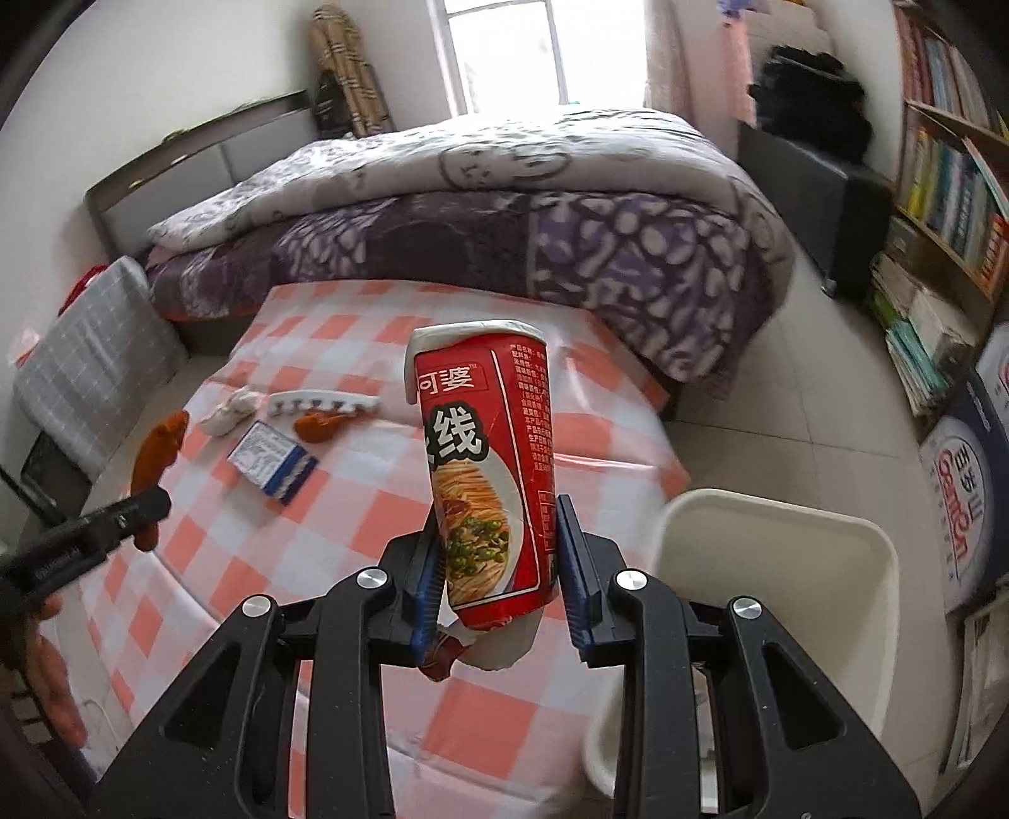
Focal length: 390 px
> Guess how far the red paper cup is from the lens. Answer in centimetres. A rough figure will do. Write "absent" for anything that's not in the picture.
10cm
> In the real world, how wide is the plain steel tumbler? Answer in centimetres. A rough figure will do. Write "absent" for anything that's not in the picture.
absent
